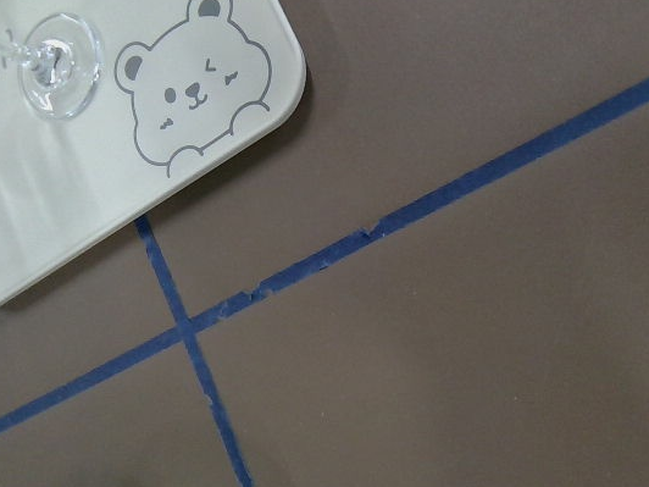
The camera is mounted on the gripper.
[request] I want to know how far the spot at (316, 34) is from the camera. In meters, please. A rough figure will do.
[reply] Maybe 0.32 m.
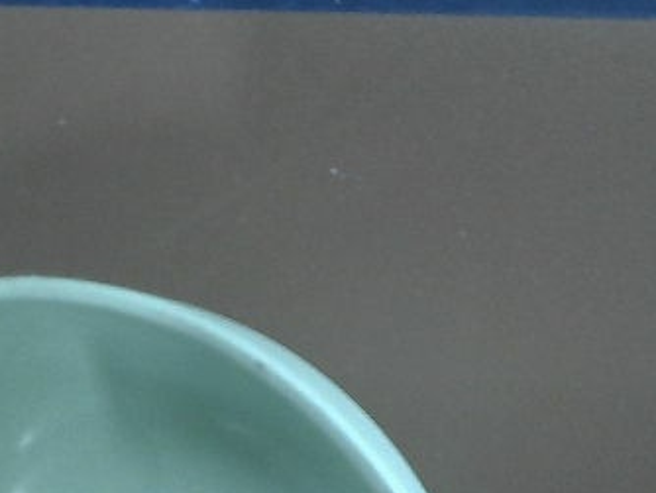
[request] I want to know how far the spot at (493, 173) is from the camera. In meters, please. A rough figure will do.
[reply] Maybe 0.18 m.
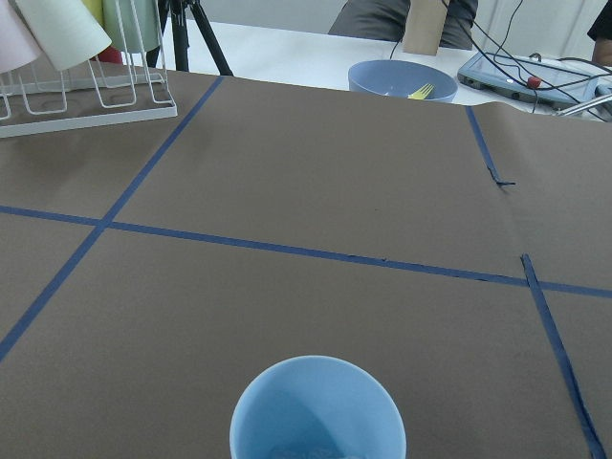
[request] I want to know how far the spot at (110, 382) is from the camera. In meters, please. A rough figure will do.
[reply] Maybe 0.30 m.
